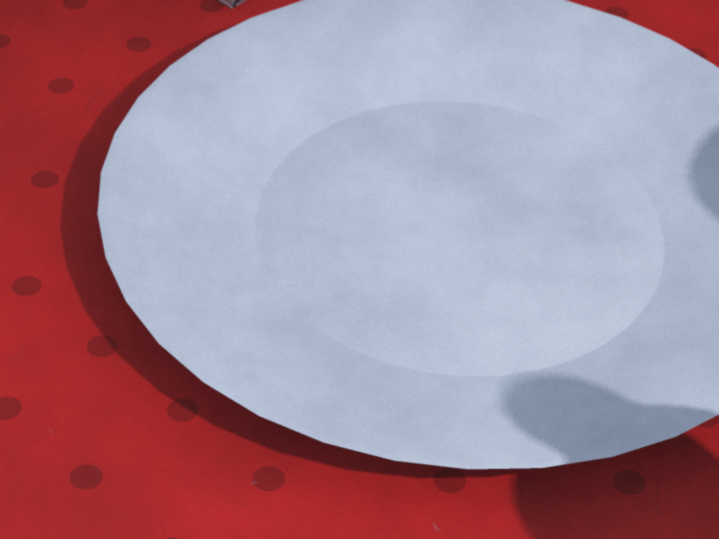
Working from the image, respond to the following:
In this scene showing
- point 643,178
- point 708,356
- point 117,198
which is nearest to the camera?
point 708,356

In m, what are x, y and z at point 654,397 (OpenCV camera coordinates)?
(0.087, 0.038, 0.514)

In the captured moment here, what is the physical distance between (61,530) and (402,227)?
0.159m

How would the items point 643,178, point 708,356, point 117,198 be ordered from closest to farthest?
point 708,356 < point 117,198 < point 643,178

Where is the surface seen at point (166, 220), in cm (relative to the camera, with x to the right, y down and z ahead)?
(-6.2, -1.6, 56.5)

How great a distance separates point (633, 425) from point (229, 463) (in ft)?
0.385

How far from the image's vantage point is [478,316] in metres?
0.552

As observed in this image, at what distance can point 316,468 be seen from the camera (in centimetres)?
50.9

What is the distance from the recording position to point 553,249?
22.68 inches

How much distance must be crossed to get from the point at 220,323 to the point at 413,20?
0.557 ft

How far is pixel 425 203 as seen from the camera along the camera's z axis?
23.25 inches

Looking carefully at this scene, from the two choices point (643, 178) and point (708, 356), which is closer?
point (708, 356)

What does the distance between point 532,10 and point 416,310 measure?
0.503ft

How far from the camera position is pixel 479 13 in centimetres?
65.0

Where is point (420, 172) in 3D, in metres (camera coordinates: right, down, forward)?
(0.021, -0.033, 0.602)

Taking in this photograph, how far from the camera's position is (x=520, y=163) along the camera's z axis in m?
0.608

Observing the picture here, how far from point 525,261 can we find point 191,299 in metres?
0.112

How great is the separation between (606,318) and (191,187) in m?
0.143

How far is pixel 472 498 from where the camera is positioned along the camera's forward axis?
19.82 inches

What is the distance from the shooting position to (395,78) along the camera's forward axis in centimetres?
63.4

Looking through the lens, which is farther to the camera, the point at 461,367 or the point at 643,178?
the point at 643,178

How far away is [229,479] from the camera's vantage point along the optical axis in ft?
1.657
